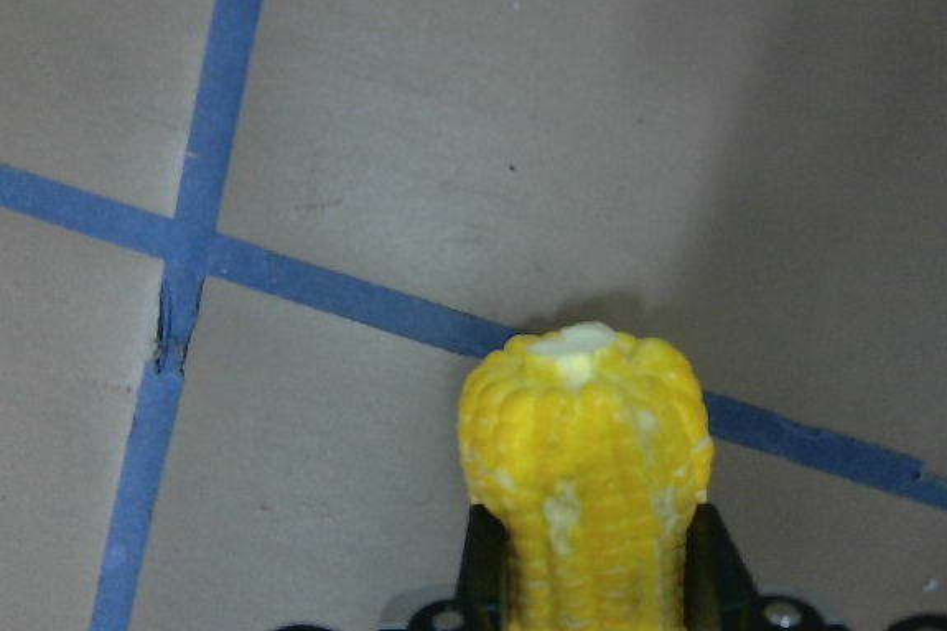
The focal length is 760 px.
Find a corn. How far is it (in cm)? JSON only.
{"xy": [583, 440], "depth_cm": 13.1}
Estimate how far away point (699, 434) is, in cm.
13.8
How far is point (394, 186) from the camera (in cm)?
16.7
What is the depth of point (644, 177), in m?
0.163
